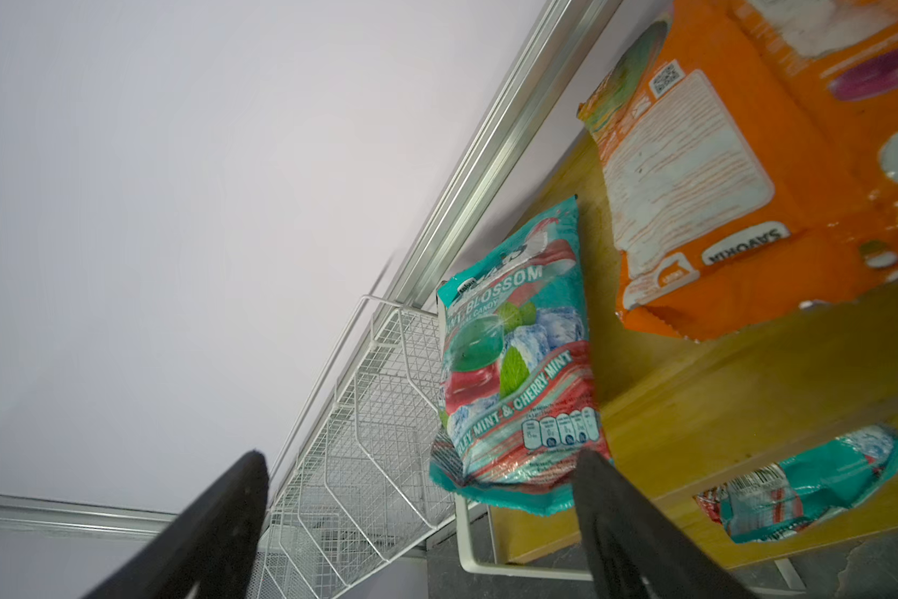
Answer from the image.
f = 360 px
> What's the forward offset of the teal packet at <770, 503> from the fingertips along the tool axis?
Something like 0.079 m.
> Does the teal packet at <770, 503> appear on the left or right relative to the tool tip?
For the teal packet at <770, 503>, it's right.
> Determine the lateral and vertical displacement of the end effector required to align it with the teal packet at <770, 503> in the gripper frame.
Shift 0.228 m to the right and 0.146 m down.
